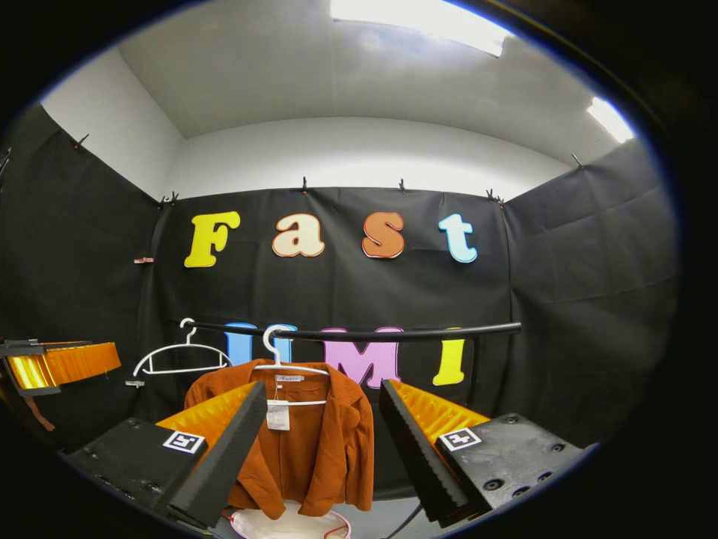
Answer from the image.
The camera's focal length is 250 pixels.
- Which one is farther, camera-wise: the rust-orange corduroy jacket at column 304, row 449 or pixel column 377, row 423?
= pixel column 377, row 423
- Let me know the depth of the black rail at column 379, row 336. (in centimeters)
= 35.1
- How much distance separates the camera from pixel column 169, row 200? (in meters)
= 0.989
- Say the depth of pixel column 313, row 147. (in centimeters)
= 171.1
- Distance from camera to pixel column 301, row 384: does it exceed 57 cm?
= No
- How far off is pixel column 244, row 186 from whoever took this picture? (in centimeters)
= 152.2
